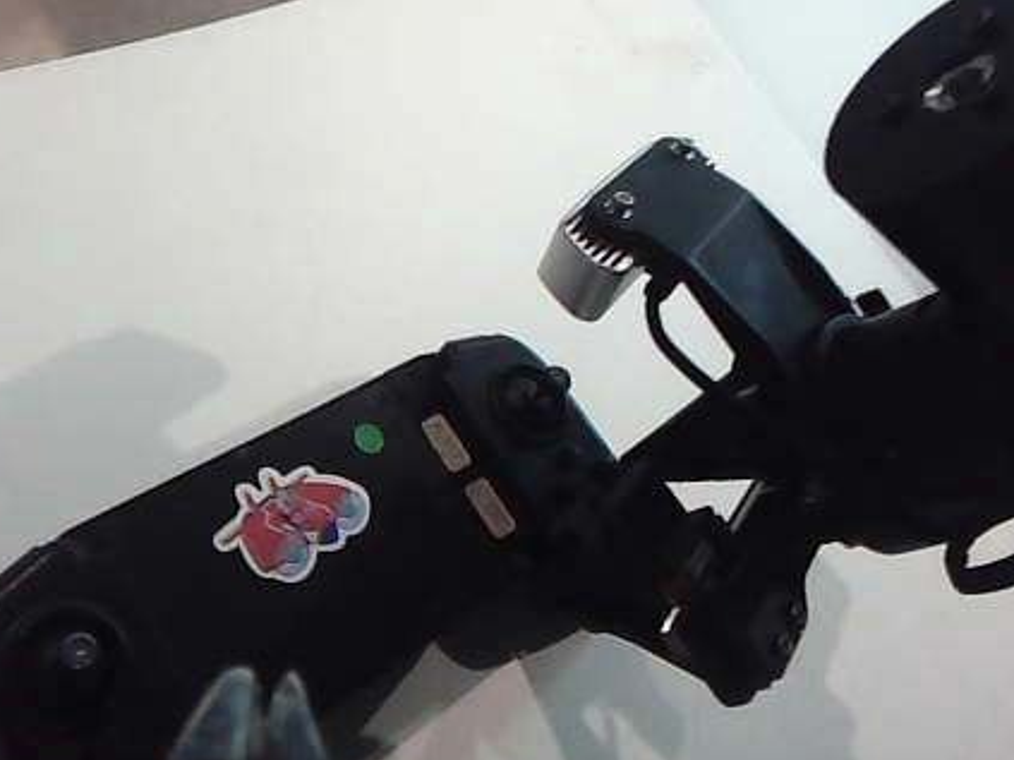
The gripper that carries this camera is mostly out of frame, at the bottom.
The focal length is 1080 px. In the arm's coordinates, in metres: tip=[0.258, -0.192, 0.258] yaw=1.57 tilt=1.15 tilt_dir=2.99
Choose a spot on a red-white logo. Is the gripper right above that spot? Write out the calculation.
Red-white logo: at (291, 523)
Going straight down, the gripper lands: below the picture
Error right in the picture ≈ 0.056 m
Error up in the picture ≈ 0.110 m
Picture right, in the arm's axes = (cos(yaw), sin(yaw)) = (cos(1.57), sin(1.57)) = (0.001, 1.000)
Picture up, in the arm's axes = (-sin(yaw), cos(yaw)) = (-1.000, 0.001)
Move = error right × picture right + error up × picture up = 0.056 × (0.001, 1.000) + 0.110 × (-1.000, 0.001) = (-0.110, 0.056) m
Goal = tip + move = (0.258, -0.192) + (-0.110, 0.056) = (0.148, -0.136) m
Length of the move = √((-0.110)² + 0.056²) = 0.123 m
Lined up (within 0.02 m)? 0.123 ≥ 0.02, so no
